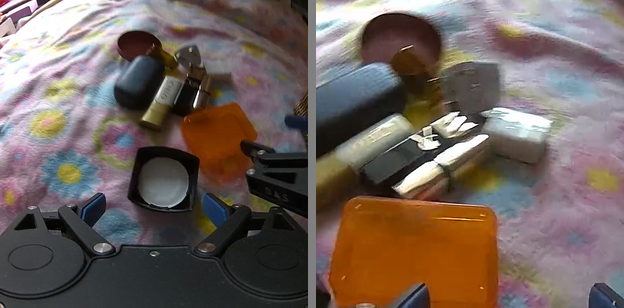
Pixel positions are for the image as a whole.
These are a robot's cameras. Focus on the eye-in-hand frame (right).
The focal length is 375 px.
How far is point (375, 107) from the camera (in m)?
0.239
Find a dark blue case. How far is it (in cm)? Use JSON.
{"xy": [348, 106], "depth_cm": 22.8}
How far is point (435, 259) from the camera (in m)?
0.187
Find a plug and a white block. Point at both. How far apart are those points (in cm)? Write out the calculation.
Plug: pixel (473, 83), depth ≈ 25.2 cm
White block: pixel (518, 133), depth ≈ 25.0 cm
Difference across the image ≈ 4.8 cm
Depth difference = 25.2 - 25.0 = 0.2 cm
Straight-line distance = sqrt(difference across the image^2 + depth difference^2) = sqrt(4.8^2 + 0.2^2) = 4.8 cm
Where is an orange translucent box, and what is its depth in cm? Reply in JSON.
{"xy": [413, 258], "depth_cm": 18.5}
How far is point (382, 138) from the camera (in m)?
0.230
